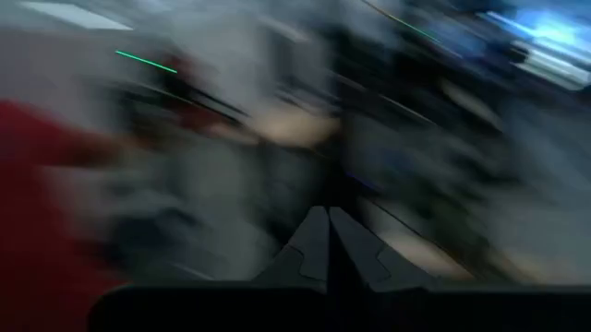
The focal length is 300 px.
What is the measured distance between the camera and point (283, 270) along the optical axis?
63 millimetres

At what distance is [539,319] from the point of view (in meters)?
0.04

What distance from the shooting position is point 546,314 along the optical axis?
34 millimetres

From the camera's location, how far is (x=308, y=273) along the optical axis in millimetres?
61

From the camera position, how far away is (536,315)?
1.36 inches

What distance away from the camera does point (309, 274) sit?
0.06 meters
